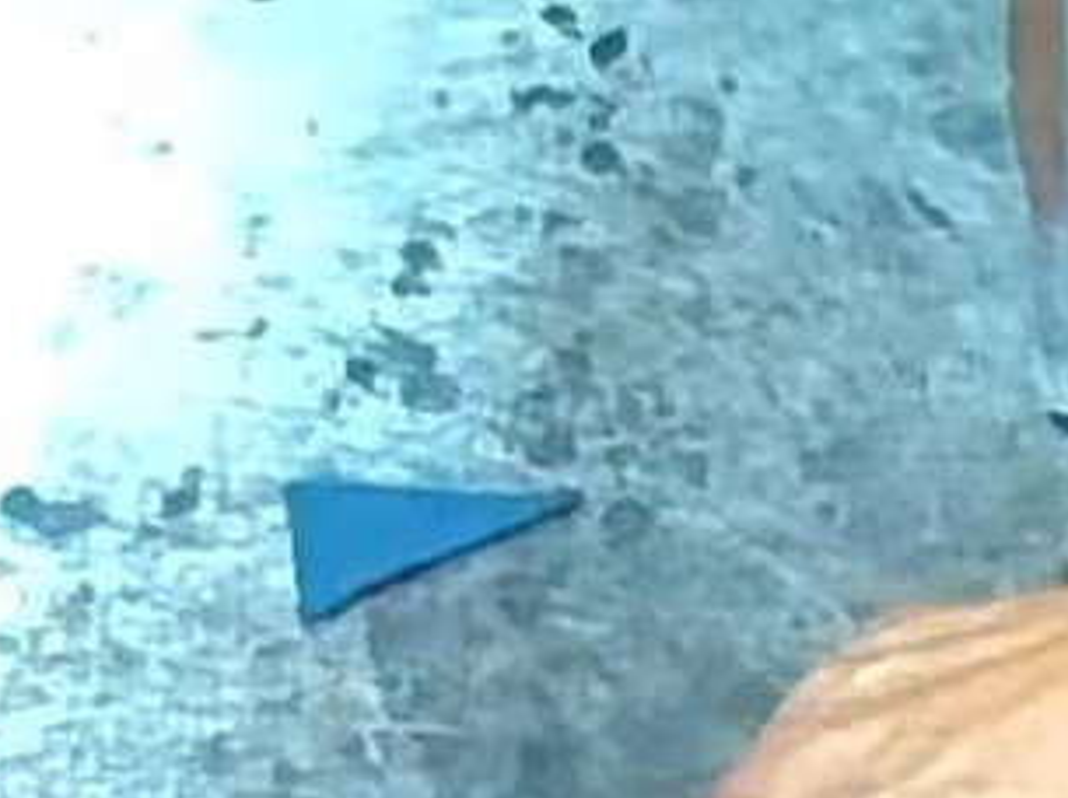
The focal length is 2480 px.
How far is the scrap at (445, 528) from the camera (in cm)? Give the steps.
Endpoints: (290, 541), (579, 502)
Actual size ≈ 5.7 cm
Size in pixels = sqrt((579 - 290)^2 + (541 - 502)^2) = 292 px
Distance from the camera = focal length * actual size / size in pixels = 2480 * 5.7 / 292 = 48.4 cm
